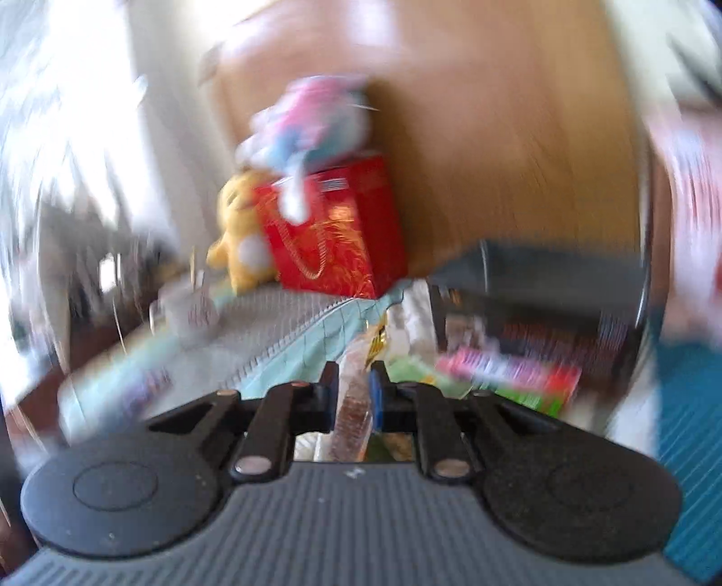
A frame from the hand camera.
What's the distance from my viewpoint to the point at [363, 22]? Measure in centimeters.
It's about 37.9 centimeters away.
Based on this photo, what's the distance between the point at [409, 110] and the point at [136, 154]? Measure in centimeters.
It's about 72.7 centimeters.
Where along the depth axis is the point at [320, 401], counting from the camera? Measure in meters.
0.094 meters, roughly.
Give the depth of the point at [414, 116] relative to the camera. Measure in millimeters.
423 millimeters.
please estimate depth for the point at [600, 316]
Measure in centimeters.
The point at [600, 316] sits about 19.9 centimeters away.
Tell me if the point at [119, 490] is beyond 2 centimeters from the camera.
Yes.
